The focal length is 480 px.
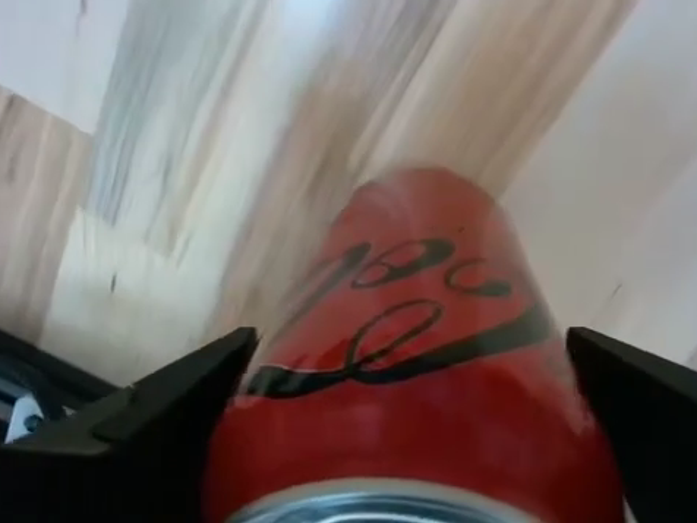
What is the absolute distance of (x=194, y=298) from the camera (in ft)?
0.61

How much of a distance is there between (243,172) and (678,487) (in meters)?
0.14

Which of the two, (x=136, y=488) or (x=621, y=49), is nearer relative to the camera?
(x=136, y=488)

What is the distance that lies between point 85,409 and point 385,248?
2.17 inches

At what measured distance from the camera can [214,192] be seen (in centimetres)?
16.6

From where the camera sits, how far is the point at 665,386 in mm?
72

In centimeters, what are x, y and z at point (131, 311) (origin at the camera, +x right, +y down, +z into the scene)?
(-8.6, 2.0, 19.2)

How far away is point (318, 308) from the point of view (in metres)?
0.08

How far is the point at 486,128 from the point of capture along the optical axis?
0.15m

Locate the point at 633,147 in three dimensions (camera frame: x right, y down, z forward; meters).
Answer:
(0.089, -0.036, 0.143)

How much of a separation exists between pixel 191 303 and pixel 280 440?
0.445ft

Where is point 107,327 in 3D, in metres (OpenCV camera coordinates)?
(-0.098, 0.027, 0.196)

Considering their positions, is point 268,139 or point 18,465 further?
point 268,139

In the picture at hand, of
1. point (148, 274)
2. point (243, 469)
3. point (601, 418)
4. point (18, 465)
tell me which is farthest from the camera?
point (148, 274)

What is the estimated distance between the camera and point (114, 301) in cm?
19.0

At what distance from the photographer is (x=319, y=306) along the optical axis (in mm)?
79

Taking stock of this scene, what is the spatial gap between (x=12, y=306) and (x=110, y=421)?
0.553ft

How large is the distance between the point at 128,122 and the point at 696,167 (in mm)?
183

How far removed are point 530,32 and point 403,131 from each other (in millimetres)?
46

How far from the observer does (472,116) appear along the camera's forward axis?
0.477 ft

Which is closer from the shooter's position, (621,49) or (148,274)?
(621,49)

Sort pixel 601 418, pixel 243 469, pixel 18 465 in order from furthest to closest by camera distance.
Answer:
pixel 601 418 → pixel 243 469 → pixel 18 465

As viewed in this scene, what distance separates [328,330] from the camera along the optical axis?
71mm
